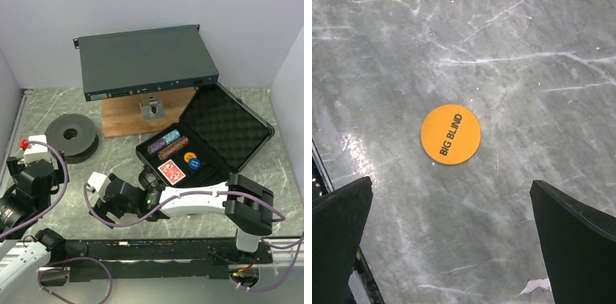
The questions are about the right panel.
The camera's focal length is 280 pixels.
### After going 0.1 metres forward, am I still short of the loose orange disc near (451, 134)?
Nope

